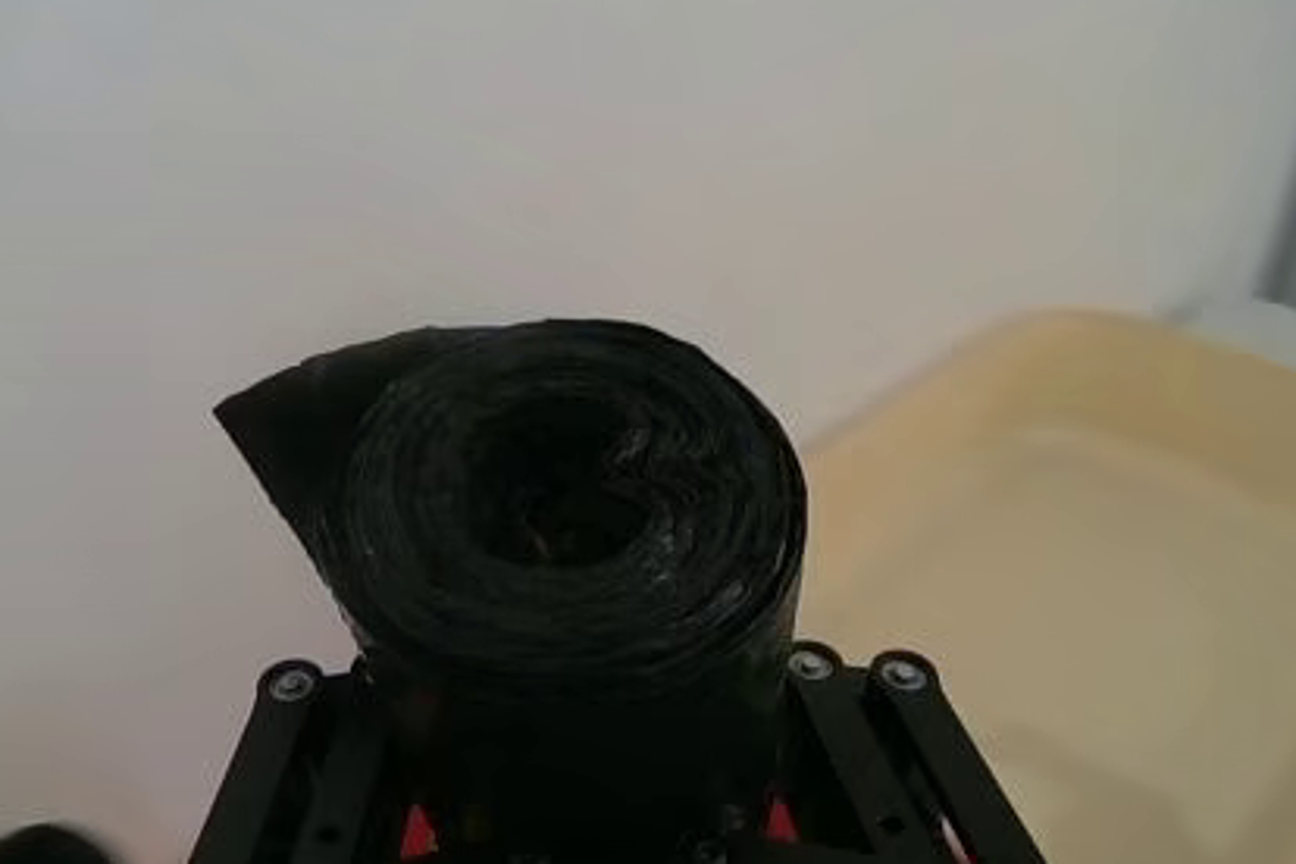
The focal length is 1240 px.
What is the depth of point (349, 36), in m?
0.312
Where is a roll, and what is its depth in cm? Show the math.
Pixel: (546, 518)
Edges: (367, 667), (791, 445)
Span in pixels = √((791 − 367)² + (667 − 445)²) = 479 px
Real span ≈ 4.8 cm
Distance = focal length × real span / span in pixels = 1240 × 4.8 / 479 = 12.4 cm
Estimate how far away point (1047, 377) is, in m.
0.682
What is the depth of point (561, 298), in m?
0.409
